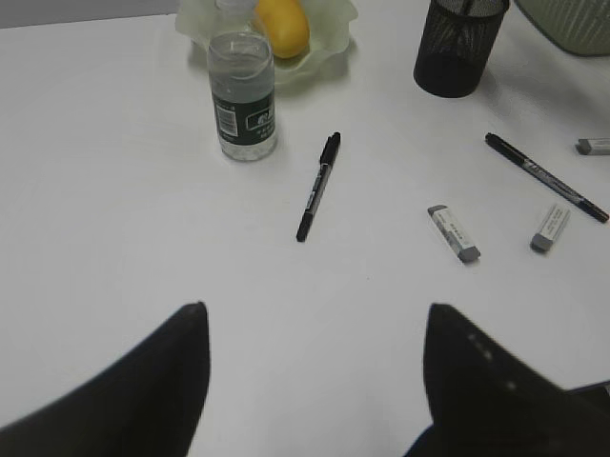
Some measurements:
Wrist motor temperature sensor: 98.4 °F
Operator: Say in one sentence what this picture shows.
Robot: The picture shows a white table with pens, small eraser-like blocks, a clear container, a mesh holder and a yellow fruit-like object in a pale dish.
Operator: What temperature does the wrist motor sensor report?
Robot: 98.4 °F
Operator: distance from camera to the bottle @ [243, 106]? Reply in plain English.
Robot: The camera is separated from the bottle @ [243, 106] by 419 mm.
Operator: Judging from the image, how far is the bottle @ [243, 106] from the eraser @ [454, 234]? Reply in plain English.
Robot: Going straight from the bottle @ [243, 106] to the eraser @ [454, 234] covers 220 mm.
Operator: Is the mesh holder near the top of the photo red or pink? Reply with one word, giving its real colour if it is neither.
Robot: Black
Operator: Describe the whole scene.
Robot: A white tabletop holds two dark pens or markers and a few small grey and white blocks that look like erasers. Toward the back are a clear container, a pale wavy-edged dish with a yellow fruit-like object, a black mesh holder and part of a green object. Dark parts, probably of the gripper, show at the bottom right edge.
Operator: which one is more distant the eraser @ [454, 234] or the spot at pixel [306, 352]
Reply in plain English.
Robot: Of the two, the eraser @ [454, 234] and the spot at pixel [306, 352], the farther is the eraser @ [454, 234].
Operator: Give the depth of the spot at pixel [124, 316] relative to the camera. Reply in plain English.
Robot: The spot at pixel [124, 316] has a depth from the camera of 372 mm.
